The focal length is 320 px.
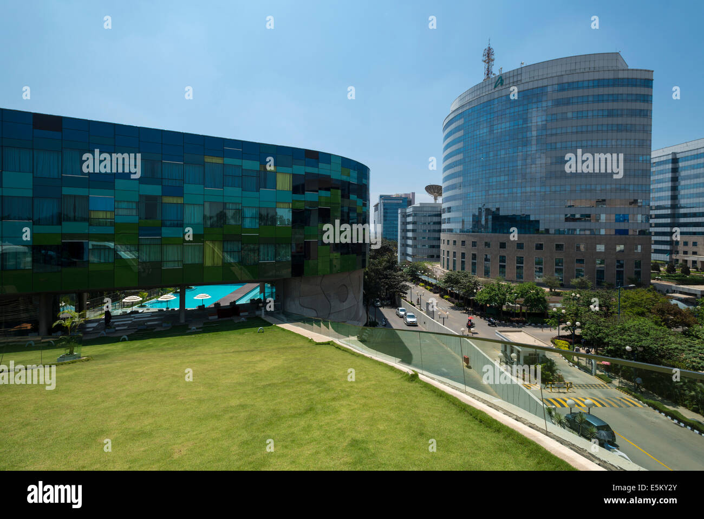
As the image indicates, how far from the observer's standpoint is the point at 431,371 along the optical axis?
12820 millimetres

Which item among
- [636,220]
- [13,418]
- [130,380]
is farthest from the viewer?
[636,220]

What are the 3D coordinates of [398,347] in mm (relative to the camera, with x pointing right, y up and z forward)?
(2167, -4083, 15008)

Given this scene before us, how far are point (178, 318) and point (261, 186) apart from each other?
15.6 meters

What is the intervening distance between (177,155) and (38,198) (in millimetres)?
10485

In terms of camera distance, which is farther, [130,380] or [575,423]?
[130,380]

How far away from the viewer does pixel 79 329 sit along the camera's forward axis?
28.6 meters

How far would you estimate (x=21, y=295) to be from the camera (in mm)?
26656

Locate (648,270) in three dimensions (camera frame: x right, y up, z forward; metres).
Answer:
(65.17, -2.38, 71.31)

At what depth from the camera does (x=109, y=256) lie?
88.3ft

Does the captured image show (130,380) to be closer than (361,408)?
No

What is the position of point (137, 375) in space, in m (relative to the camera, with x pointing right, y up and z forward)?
(-8.65, -4.64, 13.06)

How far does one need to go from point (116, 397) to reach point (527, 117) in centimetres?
9309

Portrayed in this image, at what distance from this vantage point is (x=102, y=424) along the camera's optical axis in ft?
27.7

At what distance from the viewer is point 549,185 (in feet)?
246

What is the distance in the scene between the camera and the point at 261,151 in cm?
3278

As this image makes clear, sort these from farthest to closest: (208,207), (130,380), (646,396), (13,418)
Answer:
(208,207), (130,380), (13,418), (646,396)

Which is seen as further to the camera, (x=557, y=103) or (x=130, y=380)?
(x=557, y=103)

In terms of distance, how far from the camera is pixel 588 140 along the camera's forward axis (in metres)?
72.8

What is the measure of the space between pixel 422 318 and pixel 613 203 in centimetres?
5311

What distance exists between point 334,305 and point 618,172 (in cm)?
7256

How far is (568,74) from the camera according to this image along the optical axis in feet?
243

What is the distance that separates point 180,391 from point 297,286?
25562 mm
